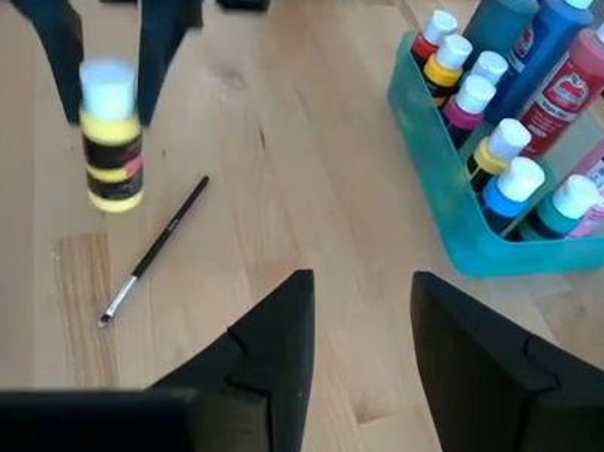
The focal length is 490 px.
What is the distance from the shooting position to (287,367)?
0.222ft

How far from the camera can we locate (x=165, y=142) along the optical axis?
16.47 inches

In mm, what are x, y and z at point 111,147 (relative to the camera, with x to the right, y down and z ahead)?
(-105, -44, 272)

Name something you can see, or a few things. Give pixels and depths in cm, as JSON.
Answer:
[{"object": "teal tray", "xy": [475, 235], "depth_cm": 37.3}, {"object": "dozen white-capped bottles", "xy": [550, 108], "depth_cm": 44.8}]

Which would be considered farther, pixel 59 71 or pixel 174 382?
pixel 59 71

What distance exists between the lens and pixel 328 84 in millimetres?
509

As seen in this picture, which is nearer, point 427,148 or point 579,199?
point 579,199

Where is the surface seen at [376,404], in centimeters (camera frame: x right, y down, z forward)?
(5.1, 12.1, 33.1)

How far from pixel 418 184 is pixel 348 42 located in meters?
0.21

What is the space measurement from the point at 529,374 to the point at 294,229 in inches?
13.27

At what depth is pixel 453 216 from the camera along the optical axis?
1.317 ft

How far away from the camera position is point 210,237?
0.38m

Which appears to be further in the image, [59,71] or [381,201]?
[381,201]

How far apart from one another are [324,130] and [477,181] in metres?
0.15

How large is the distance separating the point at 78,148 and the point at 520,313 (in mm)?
385

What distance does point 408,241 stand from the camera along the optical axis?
0.42 metres

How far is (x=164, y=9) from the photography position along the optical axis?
0.25 metres

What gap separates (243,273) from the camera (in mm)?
365
